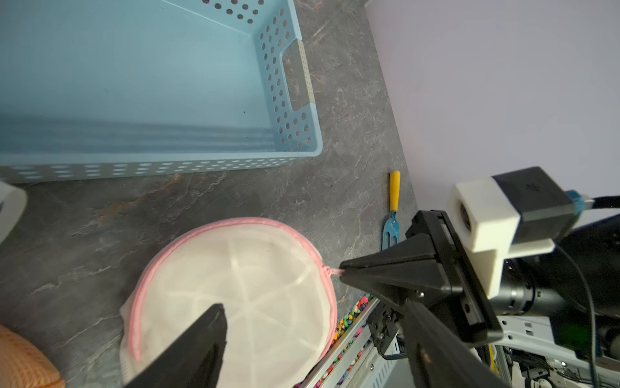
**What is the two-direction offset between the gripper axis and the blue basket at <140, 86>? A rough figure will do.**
17 centimetres to the left, then 8 centimetres up

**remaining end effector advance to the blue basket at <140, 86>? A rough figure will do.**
18 centimetres

